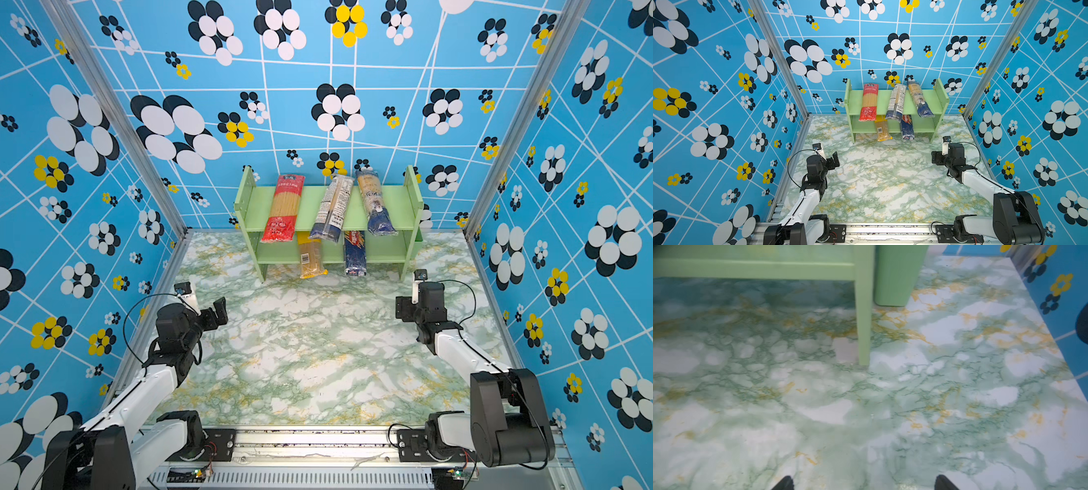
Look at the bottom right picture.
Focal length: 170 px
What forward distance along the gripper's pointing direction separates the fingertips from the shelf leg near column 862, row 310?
8.7 centimeters more.

